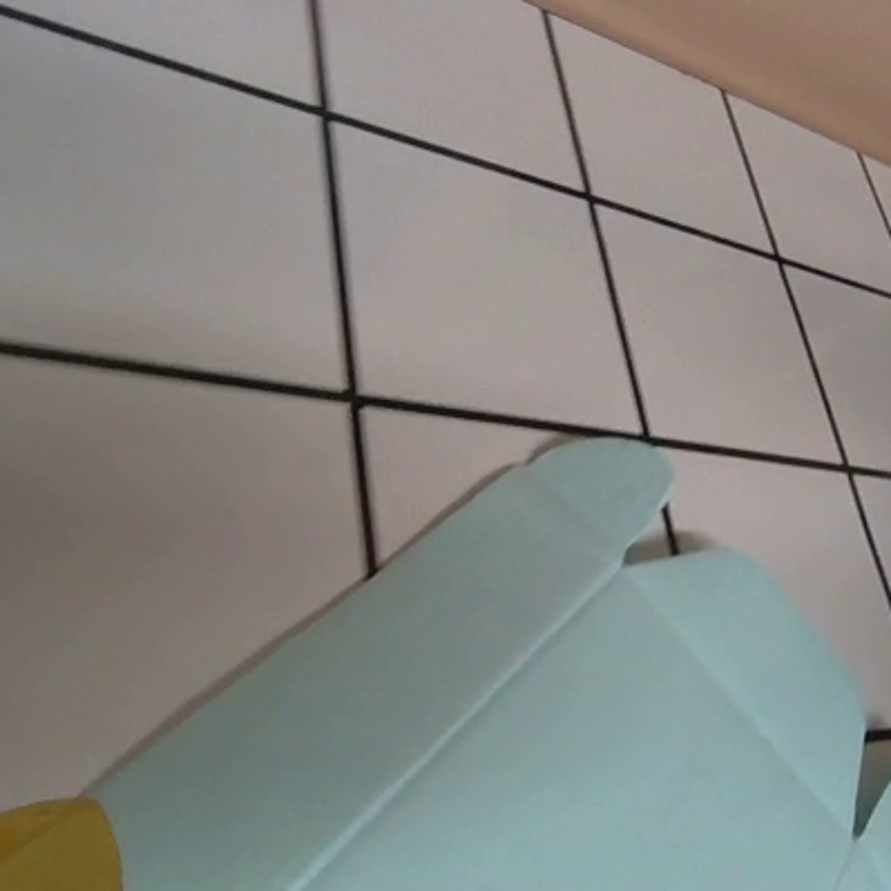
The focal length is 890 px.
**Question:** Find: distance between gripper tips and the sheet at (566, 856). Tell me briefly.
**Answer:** Distance is 12.5 cm.

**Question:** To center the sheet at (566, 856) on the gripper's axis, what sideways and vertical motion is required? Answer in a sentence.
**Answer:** The gripper should go 0.4 cm to the right and 9.2 cm down.

